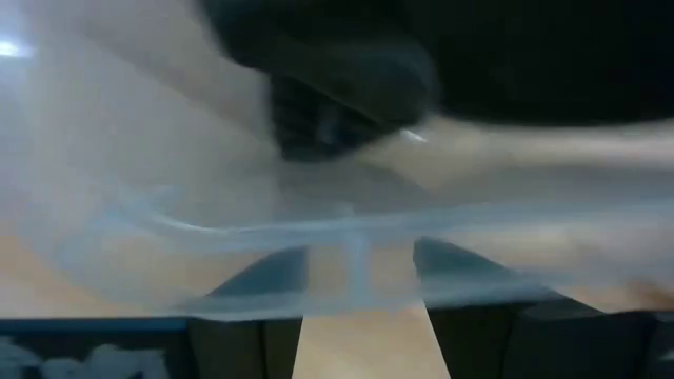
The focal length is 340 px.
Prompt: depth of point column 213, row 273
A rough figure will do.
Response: Roughly 19 centimeters.

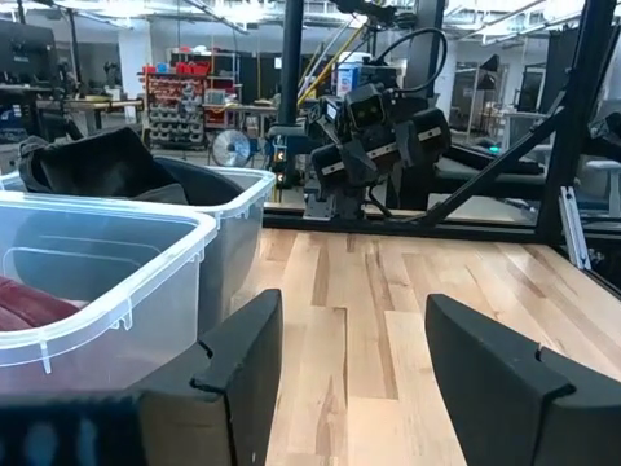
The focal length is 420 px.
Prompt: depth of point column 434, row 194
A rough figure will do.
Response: Roughly 91 centimeters.

